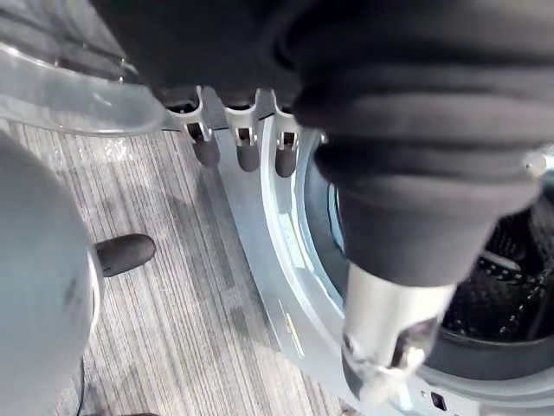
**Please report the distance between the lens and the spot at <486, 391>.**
around 0.221 meters

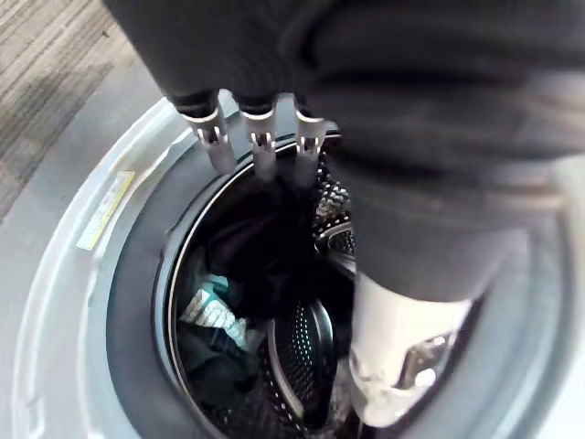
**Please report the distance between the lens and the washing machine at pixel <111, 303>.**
around 0.226 meters

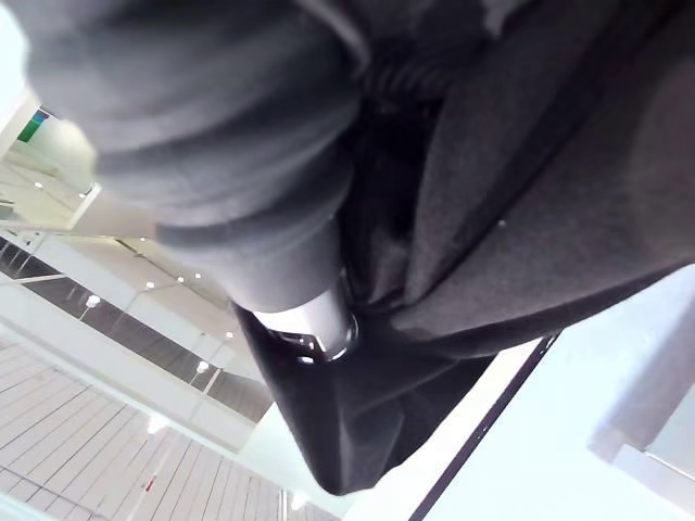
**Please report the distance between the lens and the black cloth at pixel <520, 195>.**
around 0.061 meters

